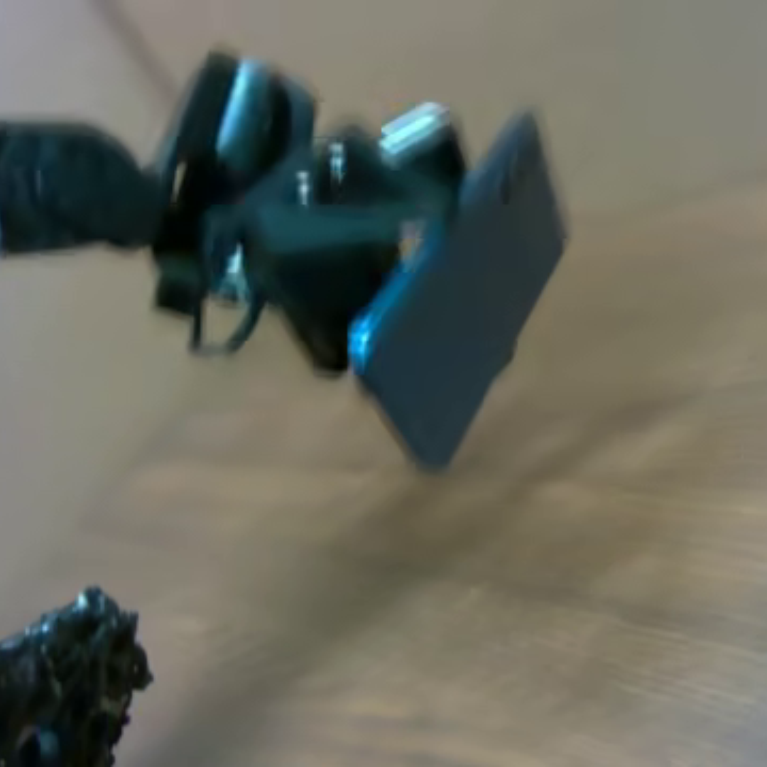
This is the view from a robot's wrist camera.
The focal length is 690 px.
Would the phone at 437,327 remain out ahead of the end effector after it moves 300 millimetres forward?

Nope.

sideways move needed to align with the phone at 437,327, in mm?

15 millimetres to the left.

